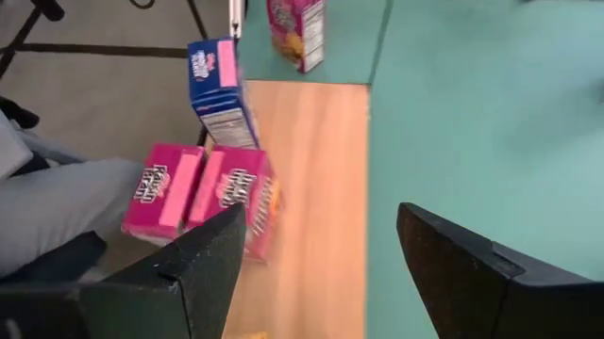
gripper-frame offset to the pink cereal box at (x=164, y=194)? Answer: Left 0.107 metres; down 0.039 metres; forward 0.104 metres.
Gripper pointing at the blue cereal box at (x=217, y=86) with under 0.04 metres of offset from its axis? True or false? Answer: False.
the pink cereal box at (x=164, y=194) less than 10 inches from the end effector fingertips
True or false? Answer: True.
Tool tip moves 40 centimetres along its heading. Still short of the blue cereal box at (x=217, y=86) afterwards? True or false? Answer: False.
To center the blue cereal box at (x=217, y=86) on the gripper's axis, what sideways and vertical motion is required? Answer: Left 0.080 metres; up 0.029 metres.
